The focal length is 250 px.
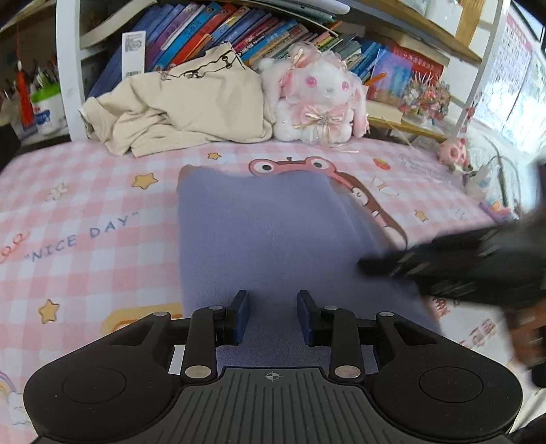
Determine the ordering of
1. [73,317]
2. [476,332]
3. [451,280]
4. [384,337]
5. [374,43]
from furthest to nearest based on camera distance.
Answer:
[374,43], [476,332], [73,317], [451,280], [384,337]

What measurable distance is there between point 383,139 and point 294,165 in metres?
0.317

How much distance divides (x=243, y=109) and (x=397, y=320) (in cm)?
38.7

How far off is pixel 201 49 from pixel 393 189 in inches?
16.93

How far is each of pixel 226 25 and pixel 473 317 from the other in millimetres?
613

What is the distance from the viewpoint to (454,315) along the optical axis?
0.762ft

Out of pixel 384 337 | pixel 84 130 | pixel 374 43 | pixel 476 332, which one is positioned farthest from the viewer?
pixel 374 43

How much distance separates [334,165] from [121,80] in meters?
0.411

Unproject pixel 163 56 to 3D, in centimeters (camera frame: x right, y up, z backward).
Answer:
(-20.8, 33.8, -36.0)

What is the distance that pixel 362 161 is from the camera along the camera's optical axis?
1.414 feet

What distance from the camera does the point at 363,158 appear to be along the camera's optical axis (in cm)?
43.7

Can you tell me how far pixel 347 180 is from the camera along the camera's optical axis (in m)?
0.373

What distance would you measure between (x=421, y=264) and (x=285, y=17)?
496 millimetres

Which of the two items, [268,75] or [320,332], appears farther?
[268,75]

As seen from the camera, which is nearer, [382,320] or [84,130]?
[382,320]

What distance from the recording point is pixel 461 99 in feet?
1.652

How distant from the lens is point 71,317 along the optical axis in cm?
16.3

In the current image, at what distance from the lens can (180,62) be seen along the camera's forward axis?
37.6cm

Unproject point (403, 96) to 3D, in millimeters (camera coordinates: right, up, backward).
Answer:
(330, 352, -515)

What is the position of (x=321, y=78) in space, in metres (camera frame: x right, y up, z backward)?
(0.076, 0.251, -0.346)

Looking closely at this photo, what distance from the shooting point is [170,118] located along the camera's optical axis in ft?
1.131

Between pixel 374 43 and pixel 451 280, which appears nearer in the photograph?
pixel 451 280

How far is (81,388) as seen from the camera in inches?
1.71
